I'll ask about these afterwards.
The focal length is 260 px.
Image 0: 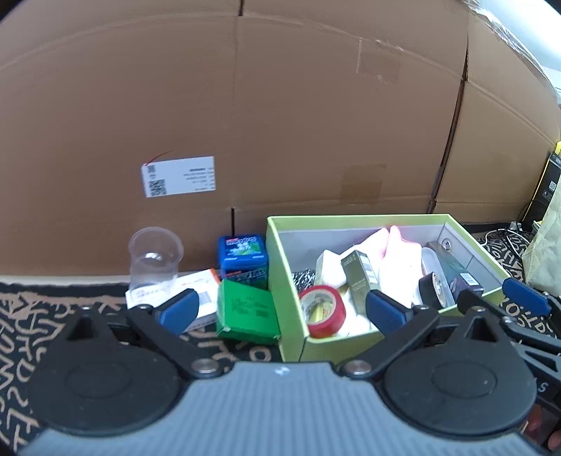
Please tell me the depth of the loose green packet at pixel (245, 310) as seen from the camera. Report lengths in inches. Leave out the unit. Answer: 9.8
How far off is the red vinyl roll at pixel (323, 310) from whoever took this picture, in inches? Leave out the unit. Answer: 9.0
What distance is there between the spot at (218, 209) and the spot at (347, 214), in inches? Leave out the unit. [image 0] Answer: 7.0
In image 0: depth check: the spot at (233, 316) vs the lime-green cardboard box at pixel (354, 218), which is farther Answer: lime-green cardboard box at pixel (354, 218)
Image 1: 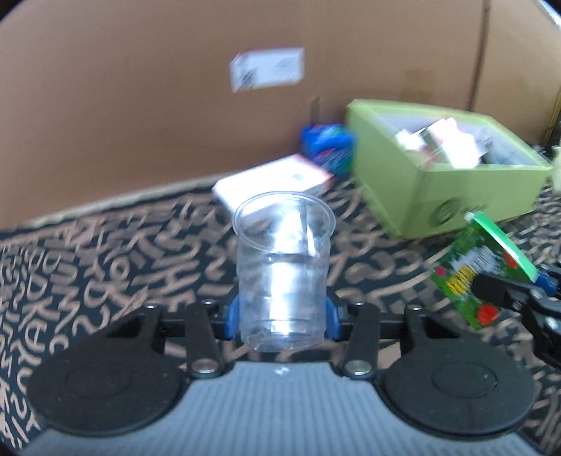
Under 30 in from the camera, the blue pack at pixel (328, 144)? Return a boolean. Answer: True
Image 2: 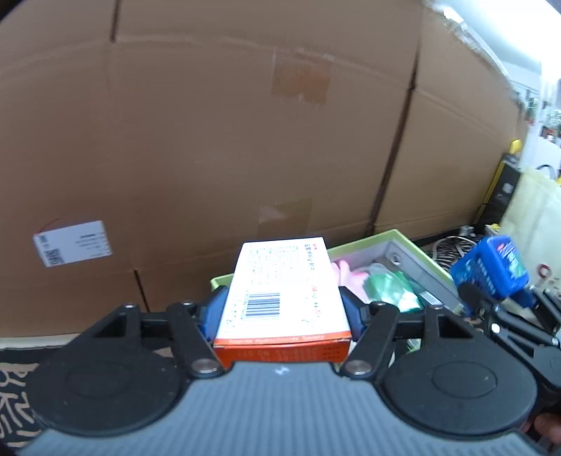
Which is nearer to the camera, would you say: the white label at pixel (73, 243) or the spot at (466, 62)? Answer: white label at pixel (73, 243)
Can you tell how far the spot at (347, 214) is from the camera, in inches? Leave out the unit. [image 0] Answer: 14.3
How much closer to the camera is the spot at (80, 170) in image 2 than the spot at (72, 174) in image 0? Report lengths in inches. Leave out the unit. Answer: 2.1
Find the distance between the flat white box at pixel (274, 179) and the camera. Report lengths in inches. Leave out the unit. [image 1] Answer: 11.3
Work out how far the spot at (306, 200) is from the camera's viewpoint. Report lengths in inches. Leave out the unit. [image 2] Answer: 12.2
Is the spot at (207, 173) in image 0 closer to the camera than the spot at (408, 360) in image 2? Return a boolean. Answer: False
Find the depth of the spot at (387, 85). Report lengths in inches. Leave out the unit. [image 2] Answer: 10.5
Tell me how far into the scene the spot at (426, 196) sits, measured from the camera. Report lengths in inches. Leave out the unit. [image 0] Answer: 15.6
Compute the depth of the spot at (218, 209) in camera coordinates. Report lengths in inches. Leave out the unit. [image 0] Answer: 11.9
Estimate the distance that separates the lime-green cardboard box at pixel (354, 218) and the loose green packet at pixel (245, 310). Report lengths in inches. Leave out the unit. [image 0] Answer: 6.6
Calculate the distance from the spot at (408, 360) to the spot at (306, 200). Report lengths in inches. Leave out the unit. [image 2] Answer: 10.2
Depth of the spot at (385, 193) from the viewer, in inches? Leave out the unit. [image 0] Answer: 14.3
